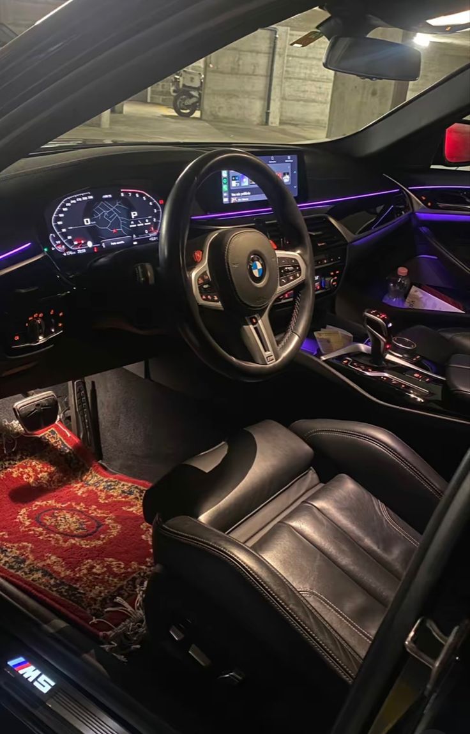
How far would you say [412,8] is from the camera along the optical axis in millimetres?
1013

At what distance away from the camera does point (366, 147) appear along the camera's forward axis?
9.77ft

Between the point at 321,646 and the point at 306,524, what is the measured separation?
365 millimetres

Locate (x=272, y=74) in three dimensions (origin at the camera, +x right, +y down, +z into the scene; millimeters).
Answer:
(614, -4724, 10812)

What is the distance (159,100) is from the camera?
33.4 feet

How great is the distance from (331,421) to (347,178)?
5.11 ft

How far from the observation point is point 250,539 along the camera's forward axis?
56.2 inches

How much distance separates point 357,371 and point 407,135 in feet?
4.25

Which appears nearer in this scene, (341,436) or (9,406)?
(341,436)

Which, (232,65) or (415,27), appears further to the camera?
(232,65)

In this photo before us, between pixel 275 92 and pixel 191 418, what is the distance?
32.2ft

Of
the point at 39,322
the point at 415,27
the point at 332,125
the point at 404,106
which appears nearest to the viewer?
the point at 415,27

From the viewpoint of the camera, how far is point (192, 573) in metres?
1.23

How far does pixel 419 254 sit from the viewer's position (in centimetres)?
303

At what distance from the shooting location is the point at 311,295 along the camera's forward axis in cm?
163

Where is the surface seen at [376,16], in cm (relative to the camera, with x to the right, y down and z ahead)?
(22, -54, 102)

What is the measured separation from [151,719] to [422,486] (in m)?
0.74

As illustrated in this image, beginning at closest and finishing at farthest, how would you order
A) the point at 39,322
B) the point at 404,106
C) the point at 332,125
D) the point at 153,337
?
the point at 39,322 → the point at 153,337 → the point at 404,106 → the point at 332,125

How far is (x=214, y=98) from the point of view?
36.2ft

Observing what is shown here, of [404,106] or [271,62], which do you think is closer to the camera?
[404,106]

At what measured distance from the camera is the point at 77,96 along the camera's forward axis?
30.6 inches

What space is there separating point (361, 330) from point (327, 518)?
1.31 metres

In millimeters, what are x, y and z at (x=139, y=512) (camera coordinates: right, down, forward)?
(-325, 496, 2275)
